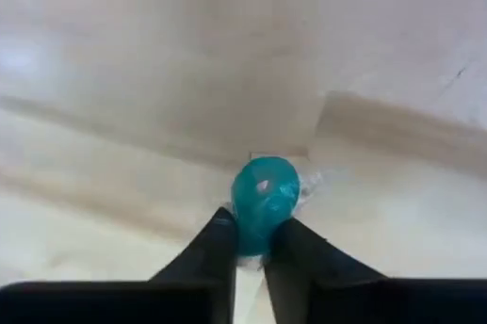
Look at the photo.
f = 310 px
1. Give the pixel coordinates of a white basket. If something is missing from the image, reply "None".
None
2. Locate a small round teal sweet and estimate the distance from the camera (inches). If something is missing from the image, reply "None".
(262, 203), 4 inches
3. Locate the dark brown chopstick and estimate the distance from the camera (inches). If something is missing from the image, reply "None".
None
